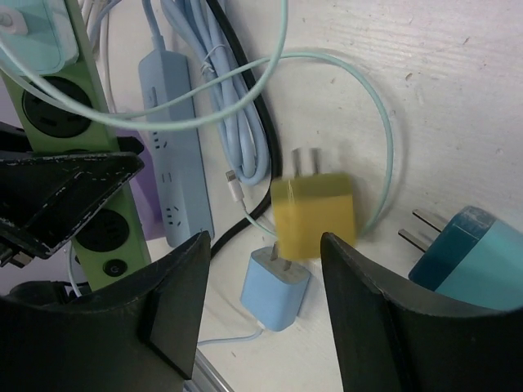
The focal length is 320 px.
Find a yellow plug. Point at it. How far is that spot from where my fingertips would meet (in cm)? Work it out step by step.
Where the fingertips would meet: at (265, 239), depth ≈ 14.9 cm
Yellow plug: at (311, 204), depth ≈ 16.7 cm
Ahead = object depth − fingertip depth = 16.7 − 14.9 = 1.8 cm
Right of the fingertips ≈ 2.4 cm
Down from the fingertips ≈ -1.6 cm
Distance = √(ahead² + right² + down²) = √(1.8² + 2.4² + (-1.6)²) = 3.4 cm
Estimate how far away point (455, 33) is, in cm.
14.3
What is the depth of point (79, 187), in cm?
20.2
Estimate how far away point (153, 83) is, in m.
0.28
